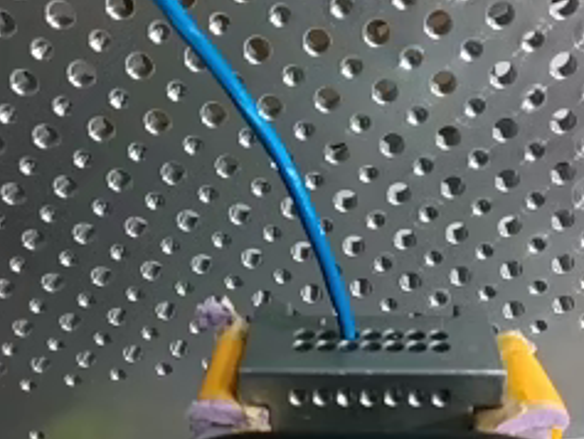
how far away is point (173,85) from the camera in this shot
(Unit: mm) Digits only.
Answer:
259
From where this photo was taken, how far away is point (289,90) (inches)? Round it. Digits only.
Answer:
10
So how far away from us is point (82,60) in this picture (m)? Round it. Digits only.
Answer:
0.26
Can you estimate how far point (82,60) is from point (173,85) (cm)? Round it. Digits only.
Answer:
3
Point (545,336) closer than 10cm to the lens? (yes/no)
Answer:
No.
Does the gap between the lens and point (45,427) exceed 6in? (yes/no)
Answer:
Yes.
